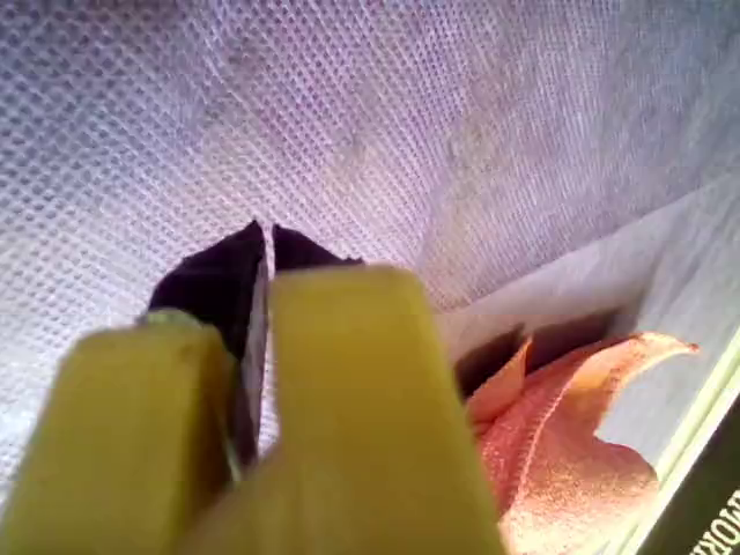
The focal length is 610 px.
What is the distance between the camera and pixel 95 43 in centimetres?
7.4

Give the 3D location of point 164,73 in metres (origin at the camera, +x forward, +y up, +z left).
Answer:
(0.080, 0.028, 0.024)

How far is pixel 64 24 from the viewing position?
7.0 cm

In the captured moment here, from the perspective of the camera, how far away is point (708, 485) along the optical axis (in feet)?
1.991

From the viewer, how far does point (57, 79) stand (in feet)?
0.239

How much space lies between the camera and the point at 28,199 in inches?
3.11

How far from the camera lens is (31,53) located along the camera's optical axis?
0.070 meters

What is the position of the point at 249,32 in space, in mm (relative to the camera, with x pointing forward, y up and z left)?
(84, 35, 13)

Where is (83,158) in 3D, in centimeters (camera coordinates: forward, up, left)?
(8.0, 1.7, 3.4)

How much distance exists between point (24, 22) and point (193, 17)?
0.067 feet

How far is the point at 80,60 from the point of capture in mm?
73

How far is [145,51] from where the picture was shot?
0.077 meters

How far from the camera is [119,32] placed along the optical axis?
0.075 meters
